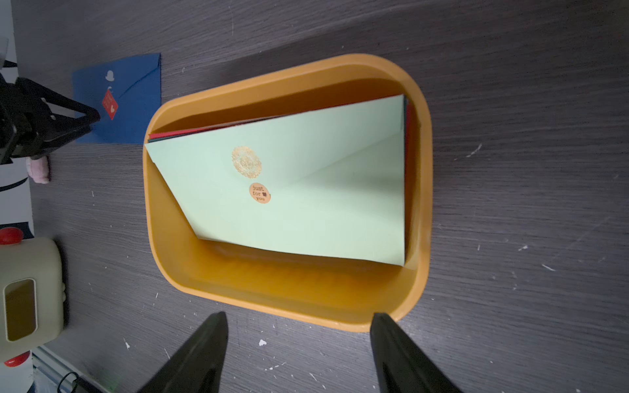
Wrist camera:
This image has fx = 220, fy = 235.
Query: Relative to the TCP, is the mustard-yellow storage box at (x=289, y=282) off to the right? Return JSON.
Result: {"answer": false}
Query: How far ahead of the fingertips is the mustard-yellow storage box at (x=289, y=282), measured along the gripper's pointing direction (cm)? Round it. Return JSON.
Result: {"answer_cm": 8}
Query: how should u move the fingers to reach the light green envelope at (x=306, y=211) (side, height, depth)
Use cm. Round it. Return JSON. Positive means right and up and forward.
Result: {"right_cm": 0, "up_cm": 0, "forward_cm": 9}
